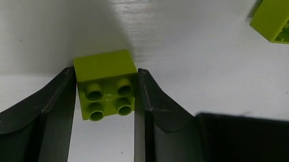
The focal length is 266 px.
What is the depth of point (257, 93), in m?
0.21
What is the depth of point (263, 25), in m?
0.15
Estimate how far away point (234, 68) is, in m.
0.18
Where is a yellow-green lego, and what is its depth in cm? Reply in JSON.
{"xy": [104, 84], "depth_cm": 13.6}
